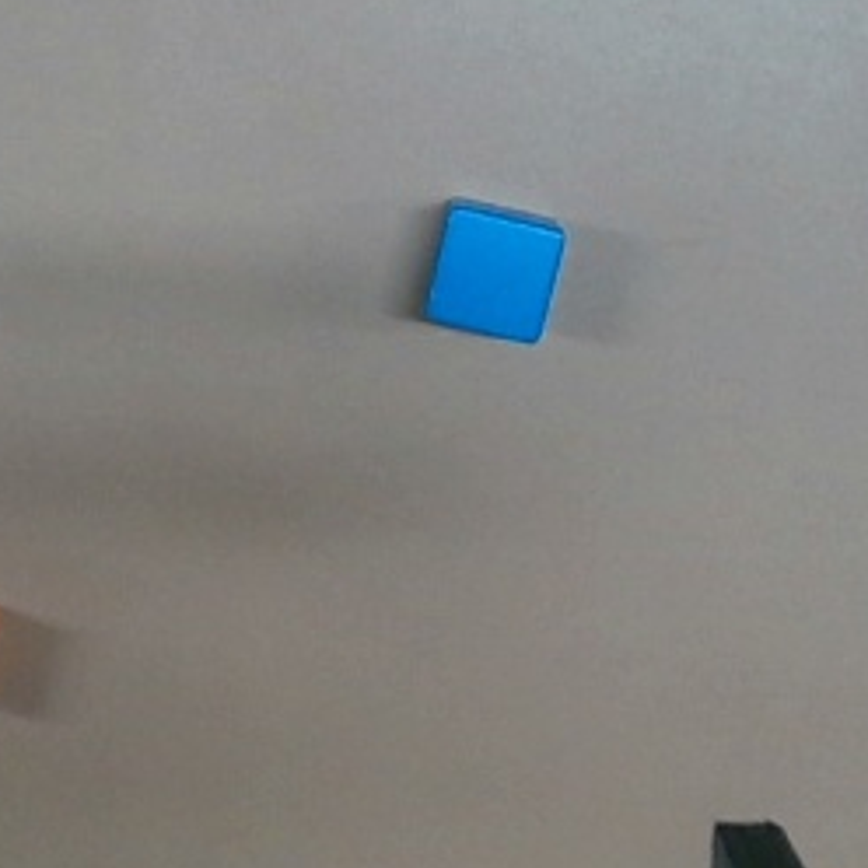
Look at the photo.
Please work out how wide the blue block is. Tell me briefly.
Around 4.9 centimetres, I'd say.
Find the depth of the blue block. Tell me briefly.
Somewhere near 56.5 centimetres.
